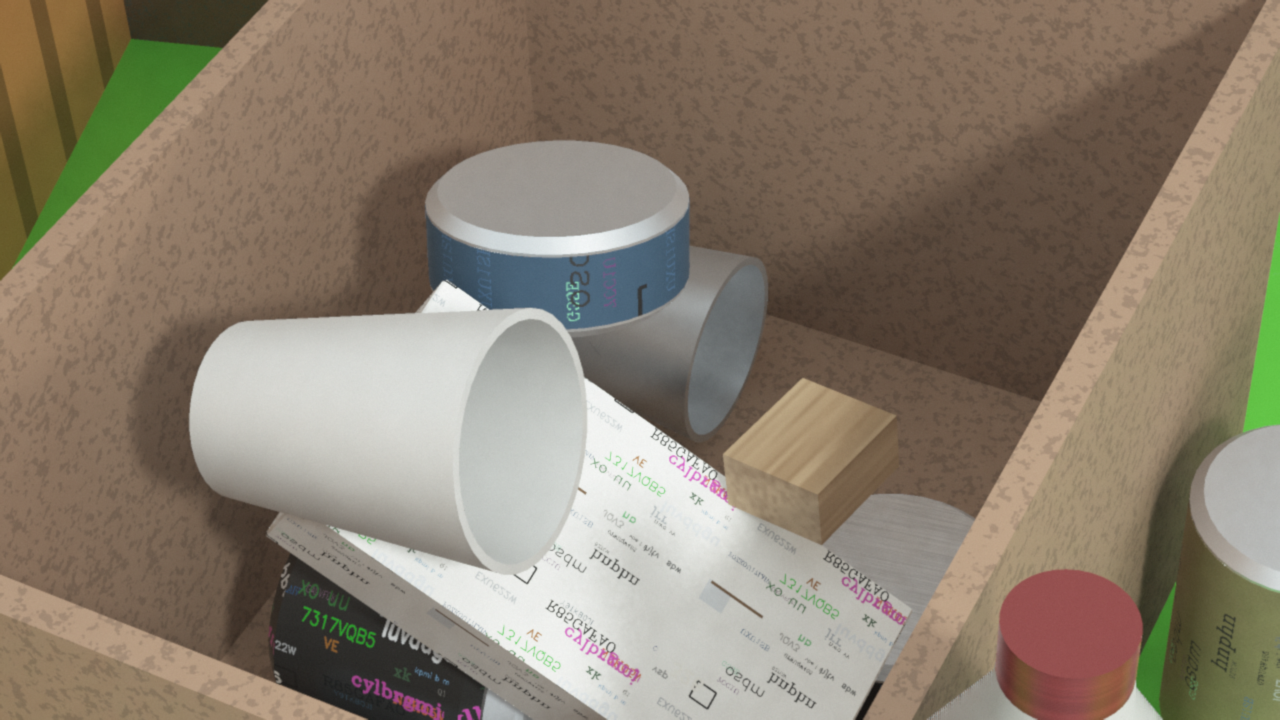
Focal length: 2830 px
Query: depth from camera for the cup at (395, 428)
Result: 0.773 m
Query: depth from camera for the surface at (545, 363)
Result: 0.821 m
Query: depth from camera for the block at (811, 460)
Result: 0.872 m
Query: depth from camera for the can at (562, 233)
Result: 0.878 m
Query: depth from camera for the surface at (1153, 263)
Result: 0.808 m
